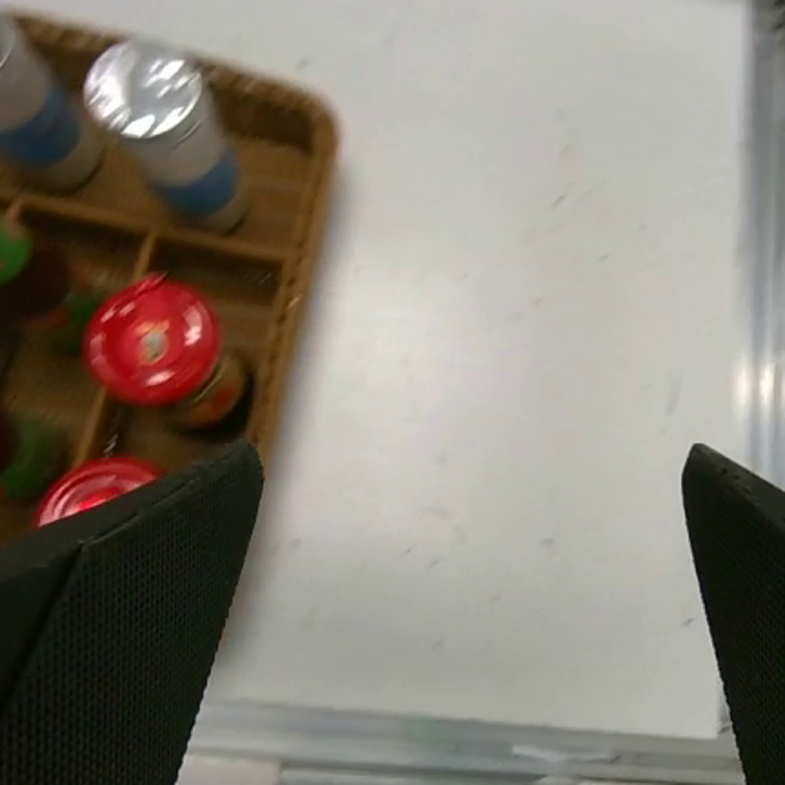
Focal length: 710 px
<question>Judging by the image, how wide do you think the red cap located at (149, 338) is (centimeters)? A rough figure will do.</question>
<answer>6 cm</answer>
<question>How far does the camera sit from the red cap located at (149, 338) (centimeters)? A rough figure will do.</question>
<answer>36 cm</answer>
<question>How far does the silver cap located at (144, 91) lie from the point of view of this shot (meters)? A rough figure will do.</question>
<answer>0.37 m</answer>
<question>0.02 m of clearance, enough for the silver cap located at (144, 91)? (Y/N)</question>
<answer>N</answer>
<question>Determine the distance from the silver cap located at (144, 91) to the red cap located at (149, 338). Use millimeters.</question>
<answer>133 mm</answer>
